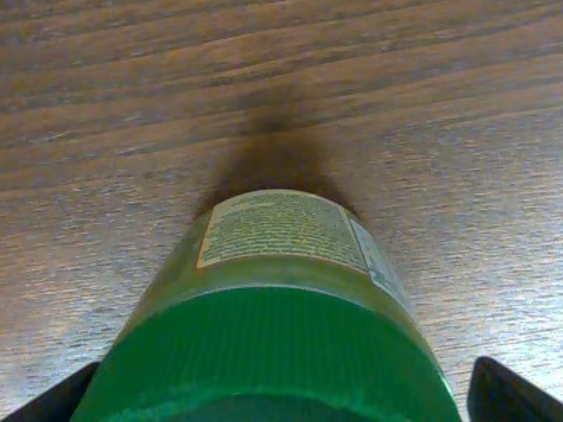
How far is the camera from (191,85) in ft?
0.400

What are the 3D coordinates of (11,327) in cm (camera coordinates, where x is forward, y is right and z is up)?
(14.7, -8.8, -3.8)

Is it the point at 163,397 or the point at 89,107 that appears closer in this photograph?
the point at 163,397

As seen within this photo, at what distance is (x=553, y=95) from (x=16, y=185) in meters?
0.152

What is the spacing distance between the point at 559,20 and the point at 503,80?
19mm

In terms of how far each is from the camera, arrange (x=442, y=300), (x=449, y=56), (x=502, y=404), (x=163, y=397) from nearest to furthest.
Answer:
(x=163, y=397) → (x=502, y=404) → (x=449, y=56) → (x=442, y=300)

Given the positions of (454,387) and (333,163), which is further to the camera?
(454,387)

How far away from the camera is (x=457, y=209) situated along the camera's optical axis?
0.427 ft

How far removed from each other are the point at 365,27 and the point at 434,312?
87 millimetres

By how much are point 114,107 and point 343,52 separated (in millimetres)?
63

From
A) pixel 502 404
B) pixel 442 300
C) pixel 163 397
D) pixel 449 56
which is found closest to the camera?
pixel 163 397

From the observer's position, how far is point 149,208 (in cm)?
13.3

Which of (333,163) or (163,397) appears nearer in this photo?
(163,397)

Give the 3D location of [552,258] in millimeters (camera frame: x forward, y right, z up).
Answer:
(134, 82, -14)

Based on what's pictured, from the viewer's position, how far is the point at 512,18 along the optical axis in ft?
0.374

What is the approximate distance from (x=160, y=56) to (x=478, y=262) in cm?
10.8

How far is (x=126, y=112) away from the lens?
4.90 inches

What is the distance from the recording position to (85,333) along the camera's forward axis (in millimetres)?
147

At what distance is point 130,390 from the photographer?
0.051 metres

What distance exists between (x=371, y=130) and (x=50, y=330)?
0.391 ft

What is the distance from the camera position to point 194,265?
0.073 meters

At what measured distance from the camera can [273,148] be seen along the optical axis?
0.126 m

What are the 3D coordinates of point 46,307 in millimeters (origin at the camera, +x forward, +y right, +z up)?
(145, -75, -31)
